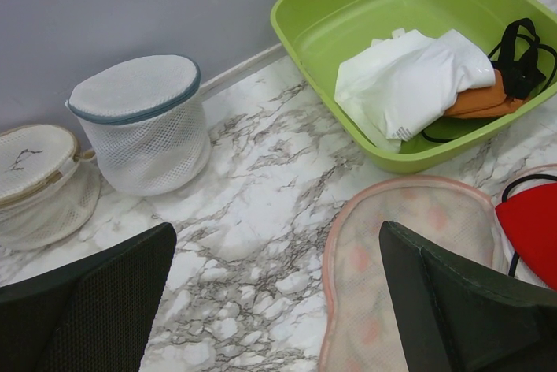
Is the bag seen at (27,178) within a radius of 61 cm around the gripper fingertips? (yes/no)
Yes.
